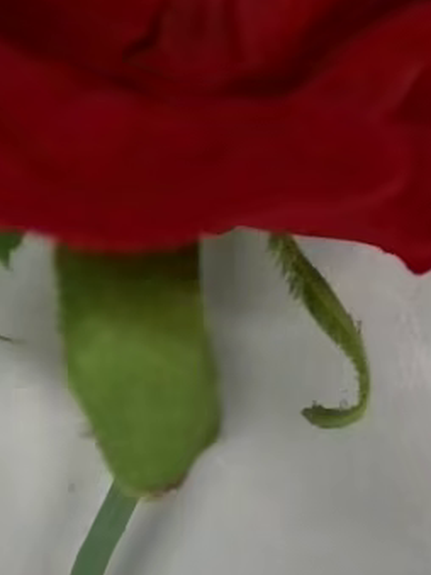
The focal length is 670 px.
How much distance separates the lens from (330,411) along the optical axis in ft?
0.30

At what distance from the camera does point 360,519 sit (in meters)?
0.09

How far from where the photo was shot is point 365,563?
94 millimetres

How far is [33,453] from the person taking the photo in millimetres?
94

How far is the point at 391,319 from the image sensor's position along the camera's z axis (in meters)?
0.09

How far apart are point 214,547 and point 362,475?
2.4 cm

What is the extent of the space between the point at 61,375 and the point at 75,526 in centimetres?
2.2

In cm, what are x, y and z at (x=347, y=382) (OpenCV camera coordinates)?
(1.9, 1.4, 9.4)

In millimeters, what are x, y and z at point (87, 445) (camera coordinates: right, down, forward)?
(-18, 23, 94)

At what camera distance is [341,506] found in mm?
94

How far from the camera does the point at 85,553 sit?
94mm

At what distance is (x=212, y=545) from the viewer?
0.309 feet

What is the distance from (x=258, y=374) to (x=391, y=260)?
0.080 feet

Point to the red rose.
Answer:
(192, 33)
